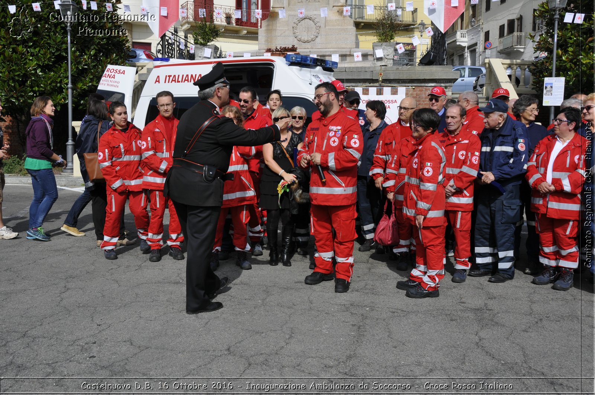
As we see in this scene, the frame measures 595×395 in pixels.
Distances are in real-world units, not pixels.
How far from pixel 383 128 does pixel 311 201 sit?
209cm

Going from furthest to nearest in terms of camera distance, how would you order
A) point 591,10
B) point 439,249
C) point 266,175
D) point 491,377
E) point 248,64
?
point 591,10, point 248,64, point 266,175, point 439,249, point 491,377

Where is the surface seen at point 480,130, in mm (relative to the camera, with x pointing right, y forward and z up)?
(2047, 5957, 745)

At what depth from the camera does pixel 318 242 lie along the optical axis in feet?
18.4

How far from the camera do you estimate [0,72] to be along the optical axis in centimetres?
1596

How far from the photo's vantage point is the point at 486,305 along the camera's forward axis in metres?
4.95

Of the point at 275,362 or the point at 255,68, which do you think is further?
the point at 255,68

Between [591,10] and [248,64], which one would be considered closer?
[248,64]

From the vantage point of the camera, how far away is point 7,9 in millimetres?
16031

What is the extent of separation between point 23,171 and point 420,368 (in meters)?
15.2

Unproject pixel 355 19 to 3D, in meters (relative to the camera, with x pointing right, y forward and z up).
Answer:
(3.78, 34.53, 11.56)

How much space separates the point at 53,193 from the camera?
25.1 ft

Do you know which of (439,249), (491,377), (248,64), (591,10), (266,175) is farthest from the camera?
(591,10)

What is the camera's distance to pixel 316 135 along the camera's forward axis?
5422 mm

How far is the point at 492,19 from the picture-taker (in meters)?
41.8

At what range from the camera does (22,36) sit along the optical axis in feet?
52.6

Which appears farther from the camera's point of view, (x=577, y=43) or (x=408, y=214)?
(x=577, y=43)

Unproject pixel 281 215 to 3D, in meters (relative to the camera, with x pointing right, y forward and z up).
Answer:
(-0.20, 6.46, -0.22)

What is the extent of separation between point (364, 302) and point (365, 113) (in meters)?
3.16

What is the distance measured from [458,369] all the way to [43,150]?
6174 millimetres

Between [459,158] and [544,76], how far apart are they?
445 inches

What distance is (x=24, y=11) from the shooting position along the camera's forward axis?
15.9 metres

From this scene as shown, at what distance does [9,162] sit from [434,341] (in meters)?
15.9
